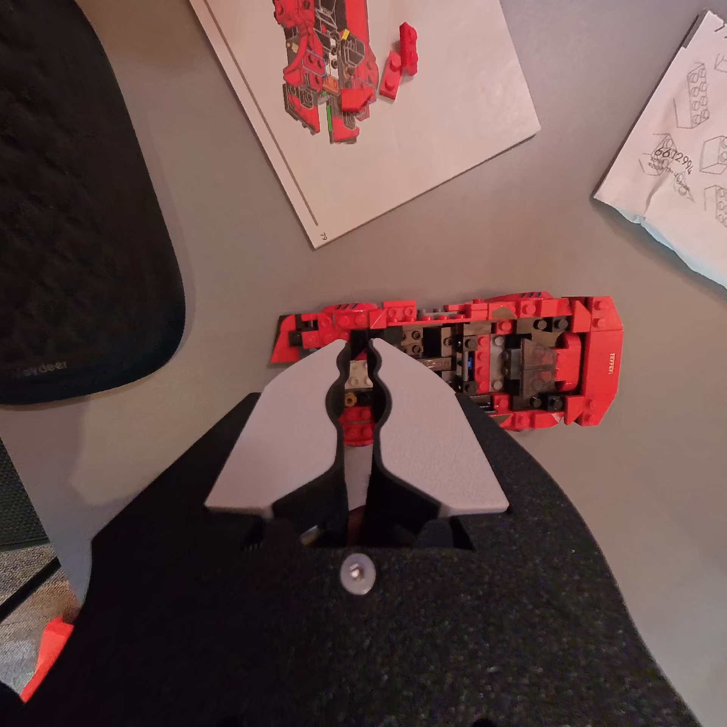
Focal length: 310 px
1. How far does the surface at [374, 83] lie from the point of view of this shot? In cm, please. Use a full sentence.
The surface at [374, 83] appears at a camera distance of 14.4cm.
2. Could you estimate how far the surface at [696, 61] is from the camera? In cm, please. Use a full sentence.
The surface at [696, 61] lies at roughly 15.0cm from the camera.
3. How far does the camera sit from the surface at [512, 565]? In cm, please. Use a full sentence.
From the lens, the surface at [512, 565] is about 5.4cm away.
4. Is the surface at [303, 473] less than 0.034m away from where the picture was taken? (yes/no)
no
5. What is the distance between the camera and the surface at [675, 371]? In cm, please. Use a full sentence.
Along the camera's viewing axis, the surface at [675, 371] is 18.7cm out.
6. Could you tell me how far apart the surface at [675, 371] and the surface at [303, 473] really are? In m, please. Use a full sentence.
Measured point to point, the surface at [675, 371] and the surface at [303, 473] are 0.237m apart.
